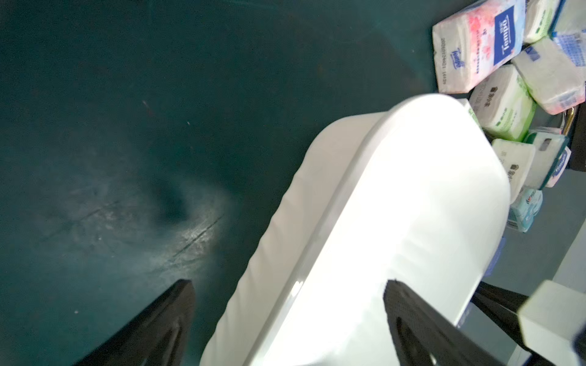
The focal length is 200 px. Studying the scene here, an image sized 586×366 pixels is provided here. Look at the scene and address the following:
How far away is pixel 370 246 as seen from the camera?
0.168 m

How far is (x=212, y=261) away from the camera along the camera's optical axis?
13.1cm

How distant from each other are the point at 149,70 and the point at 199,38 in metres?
0.028

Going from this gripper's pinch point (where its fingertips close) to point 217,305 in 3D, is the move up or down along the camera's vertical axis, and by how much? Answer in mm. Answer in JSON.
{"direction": "down", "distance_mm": 31}

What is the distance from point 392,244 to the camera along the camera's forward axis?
172 millimetres

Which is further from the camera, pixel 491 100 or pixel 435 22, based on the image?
pixel 491 100

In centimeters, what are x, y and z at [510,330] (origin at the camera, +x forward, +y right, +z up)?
(17.2, 18.5, -12.0)

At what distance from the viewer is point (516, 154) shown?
7.02 inches

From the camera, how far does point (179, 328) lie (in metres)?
0.085

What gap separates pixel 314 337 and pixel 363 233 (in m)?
0.094

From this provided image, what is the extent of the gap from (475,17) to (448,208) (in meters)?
0.130

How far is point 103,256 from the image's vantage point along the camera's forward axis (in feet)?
0.348

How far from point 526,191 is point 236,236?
1.097 ft

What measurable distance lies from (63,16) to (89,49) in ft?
0.039

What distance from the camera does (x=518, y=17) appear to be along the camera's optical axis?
0.530 ft

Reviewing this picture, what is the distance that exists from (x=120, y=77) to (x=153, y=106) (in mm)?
16

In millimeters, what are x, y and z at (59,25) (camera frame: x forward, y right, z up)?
(81, -92, 57)

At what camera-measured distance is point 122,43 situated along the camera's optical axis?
0.295 ft

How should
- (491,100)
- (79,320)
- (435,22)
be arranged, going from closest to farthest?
(79,320) → (435,22) → (491,100)

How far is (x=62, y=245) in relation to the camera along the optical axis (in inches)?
3.87

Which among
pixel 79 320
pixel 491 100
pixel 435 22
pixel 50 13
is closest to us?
pixel 50 13

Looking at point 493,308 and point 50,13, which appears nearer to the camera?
point 50,13

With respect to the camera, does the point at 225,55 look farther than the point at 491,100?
No

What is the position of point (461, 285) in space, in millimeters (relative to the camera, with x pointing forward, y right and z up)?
(162, 135, -80)

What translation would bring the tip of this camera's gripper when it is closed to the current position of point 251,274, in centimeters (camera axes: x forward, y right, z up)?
(3.4, -2.5, -0.6)

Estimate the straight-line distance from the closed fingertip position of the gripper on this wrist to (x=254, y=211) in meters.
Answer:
0.055

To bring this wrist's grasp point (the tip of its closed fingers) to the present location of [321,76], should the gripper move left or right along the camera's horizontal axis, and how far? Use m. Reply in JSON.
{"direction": "right", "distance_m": 0.020}
